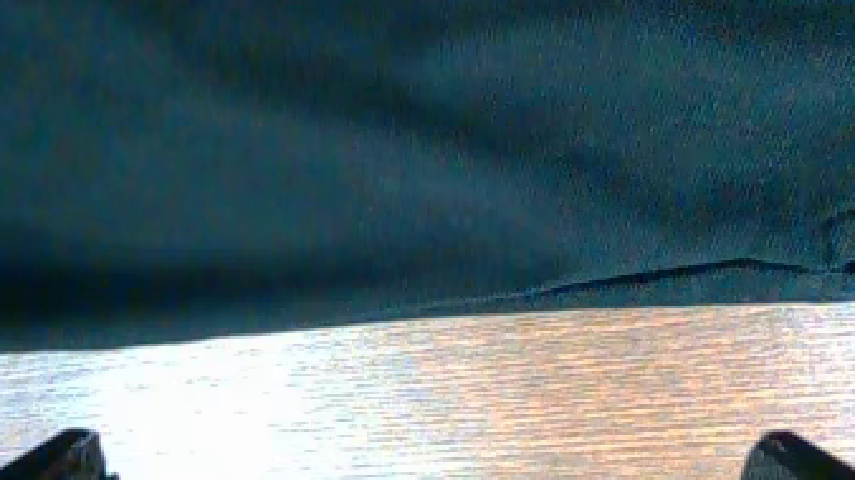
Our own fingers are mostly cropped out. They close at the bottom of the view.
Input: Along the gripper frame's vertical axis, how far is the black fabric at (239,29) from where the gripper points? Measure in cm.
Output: up 2.8
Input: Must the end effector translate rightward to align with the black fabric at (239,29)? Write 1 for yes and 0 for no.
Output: 0
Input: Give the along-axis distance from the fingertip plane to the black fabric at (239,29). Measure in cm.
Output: 9.5
